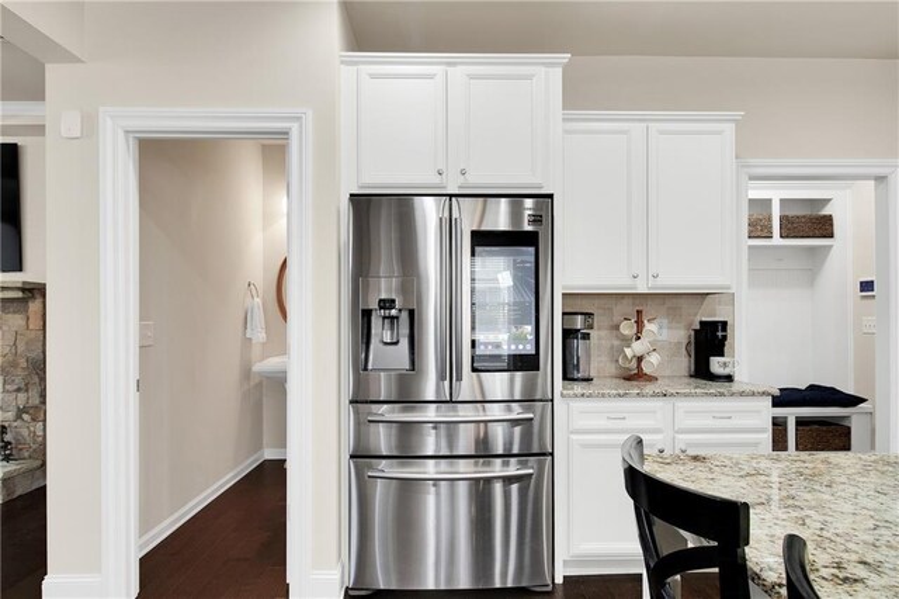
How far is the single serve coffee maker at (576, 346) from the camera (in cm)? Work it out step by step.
Edges: (577, 311), (577, 381)
True size ~ 38.6 cm
Size in pixels = 381 - 311 = 70 px
Focal length ~ 550 px
Depth = focal length * true size / size in pixels = 550 * 38.6 / 70 = 303.3 cm
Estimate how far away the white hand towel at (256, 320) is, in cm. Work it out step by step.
Edges: (254, 298), (257, 343)
True size ~ 36.7 cm
Size in pixels = sqrt((257 - 254)**2 + (343 - 298)**2) = 45 px
Depth = focal length * true size / size in pixels = 550 * 36.7 / 45 = 448.6 cm
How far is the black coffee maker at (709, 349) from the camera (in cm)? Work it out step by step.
Edges: (712, 319), (712, 380)
True size ~ 34.7 cm
Size in pixels = 380 - 319 = 61 px
Depth = focal length * true size / size in pixels = 550 * 34.7 / 61 = 312.9 cm
